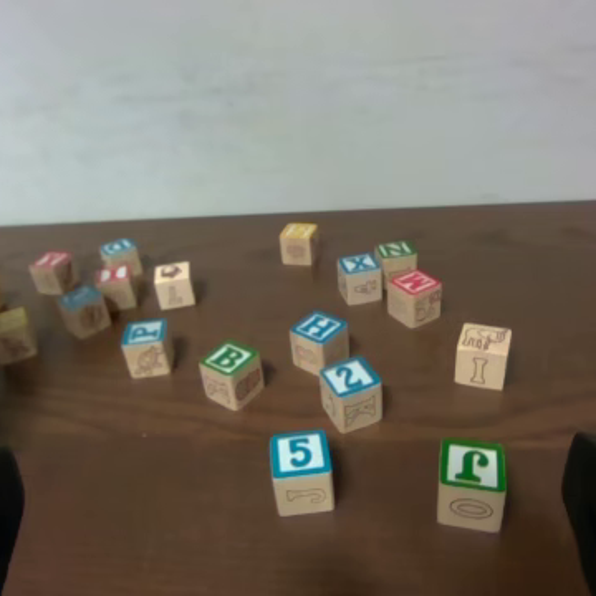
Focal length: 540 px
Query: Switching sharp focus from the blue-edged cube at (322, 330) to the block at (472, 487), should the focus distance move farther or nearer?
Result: Nearer
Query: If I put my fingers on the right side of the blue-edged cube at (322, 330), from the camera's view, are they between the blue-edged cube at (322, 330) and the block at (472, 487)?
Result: Yes
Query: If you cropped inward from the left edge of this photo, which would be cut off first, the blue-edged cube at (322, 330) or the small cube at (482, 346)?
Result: The blue-edged cube
